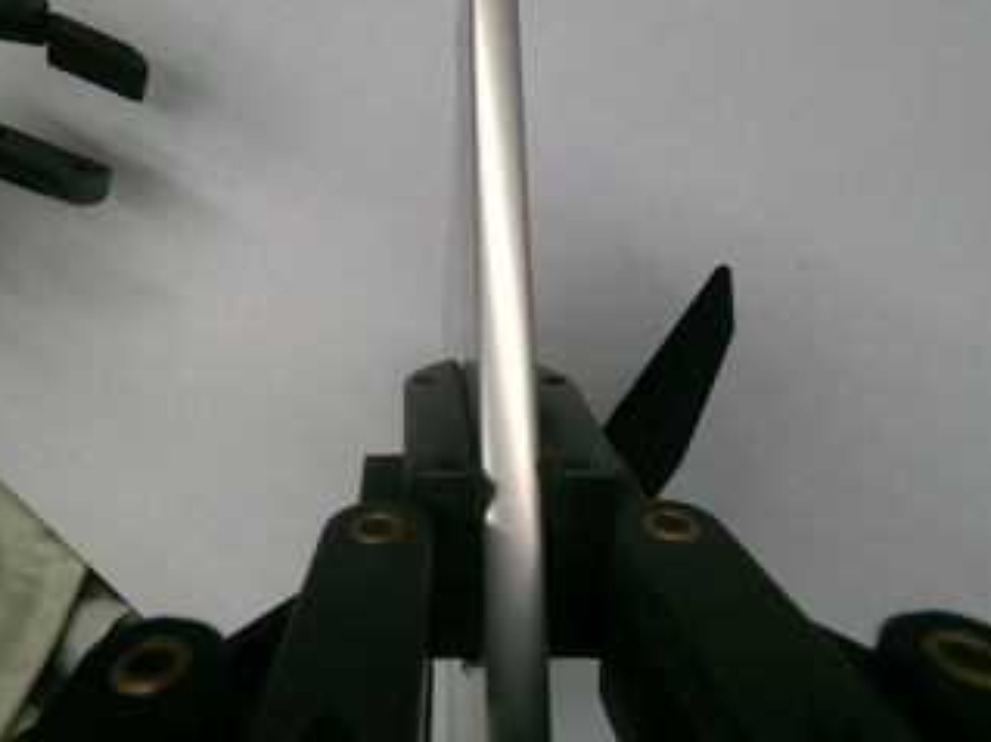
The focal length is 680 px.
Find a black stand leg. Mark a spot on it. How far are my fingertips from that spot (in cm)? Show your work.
Where the fingertips would meet: pixel (481, 408), depth ≈ 11.2 cm
Black stand leg: pixel (669, 377), depth ≈ 24.8 cm
Forward = object depth − fingertip depth = 24.8 − 11.2 = 13.6 cm
Right of the fingertips ≈ 8.0 cm
Down from the fingertips ≈ -0.3 cm
Distance = √(forward² + right² + down²) = √(13.6² + 8.0² + (-0.3)²) = 15.8 cm
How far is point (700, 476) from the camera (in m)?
0.238
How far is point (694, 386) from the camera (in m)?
0.246
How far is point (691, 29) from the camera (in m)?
0.283
